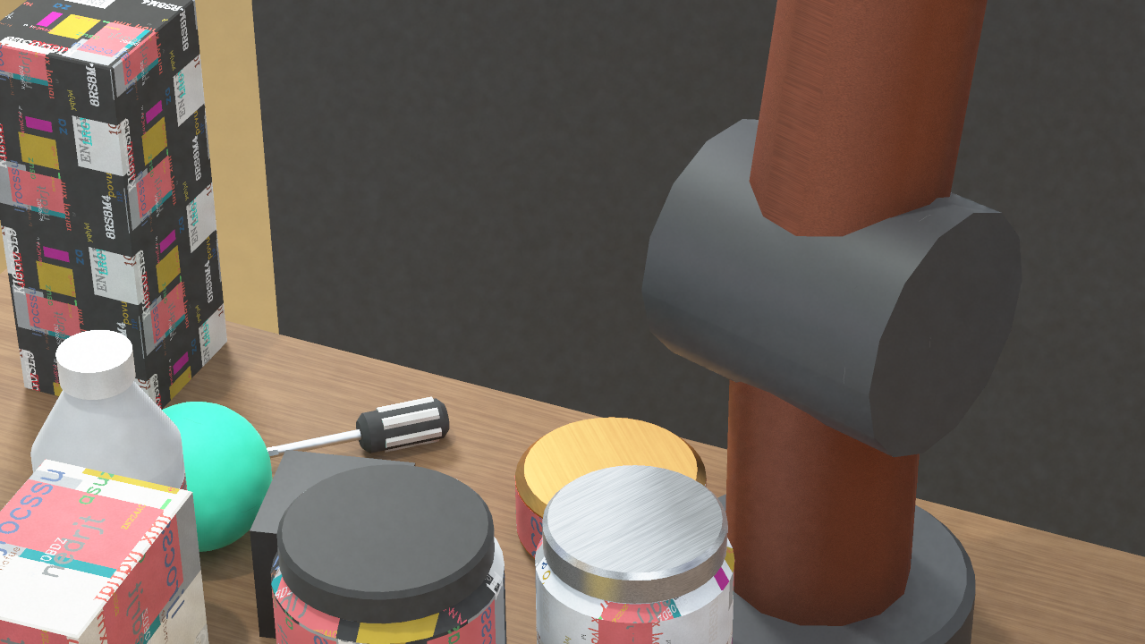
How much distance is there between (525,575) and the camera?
121.2 cm

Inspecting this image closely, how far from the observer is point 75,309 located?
1.291 metres

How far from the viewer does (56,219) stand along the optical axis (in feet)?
4.153

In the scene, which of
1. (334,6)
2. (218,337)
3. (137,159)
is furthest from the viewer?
(334,6)

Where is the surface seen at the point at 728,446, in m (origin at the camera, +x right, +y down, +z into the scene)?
(0.064, 0.051, 1.124)

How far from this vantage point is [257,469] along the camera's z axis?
1202 millimetres

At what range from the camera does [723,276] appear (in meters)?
1.051

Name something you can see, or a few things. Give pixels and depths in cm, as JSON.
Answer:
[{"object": "jar", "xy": [634, 562], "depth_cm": 102.4}]

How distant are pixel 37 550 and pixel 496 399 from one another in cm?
38.7

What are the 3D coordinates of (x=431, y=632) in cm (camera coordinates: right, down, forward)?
(-5.2, 11.4, 100.6)

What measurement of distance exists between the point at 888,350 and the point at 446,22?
0.615 meters

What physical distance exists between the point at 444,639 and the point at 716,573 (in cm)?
10.9

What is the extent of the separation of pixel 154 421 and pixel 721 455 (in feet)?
0.987

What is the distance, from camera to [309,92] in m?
1.644

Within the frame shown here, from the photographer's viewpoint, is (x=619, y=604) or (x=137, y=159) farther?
(x=137, y=159)

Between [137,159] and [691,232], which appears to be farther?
[137,159]

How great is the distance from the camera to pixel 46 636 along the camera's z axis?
0.937 meters

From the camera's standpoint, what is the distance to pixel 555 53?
1.553m
